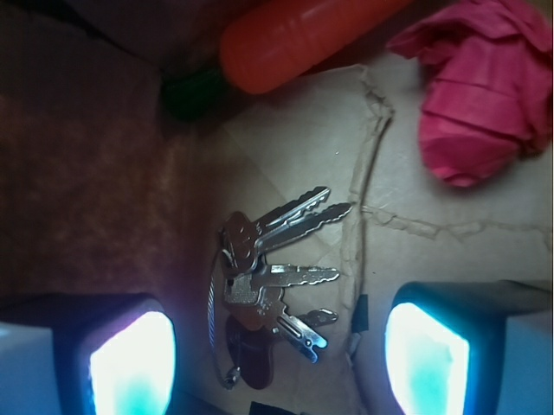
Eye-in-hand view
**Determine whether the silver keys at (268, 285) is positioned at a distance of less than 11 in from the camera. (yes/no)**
yes

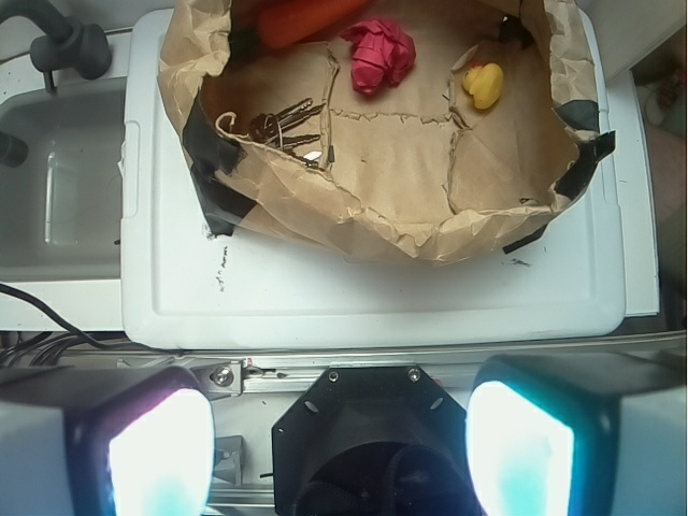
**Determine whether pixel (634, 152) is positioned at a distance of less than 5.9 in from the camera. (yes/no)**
no

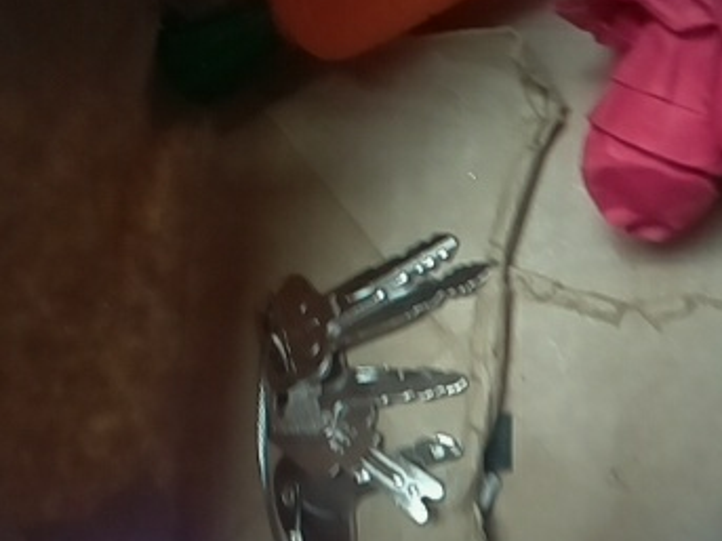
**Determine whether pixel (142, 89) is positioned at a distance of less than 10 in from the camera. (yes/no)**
yes

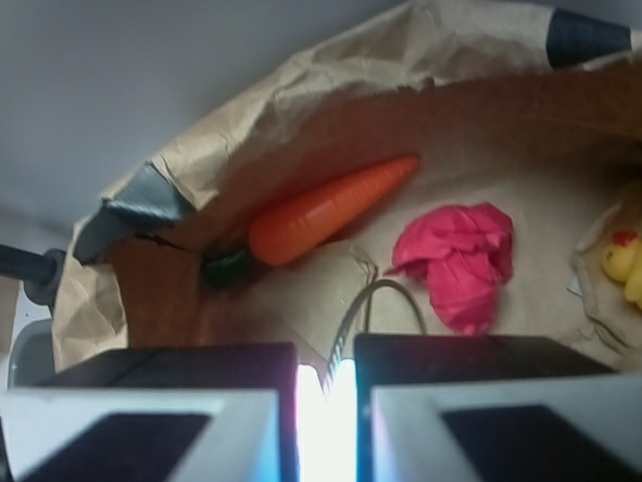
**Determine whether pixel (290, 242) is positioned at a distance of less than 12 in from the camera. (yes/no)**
yes

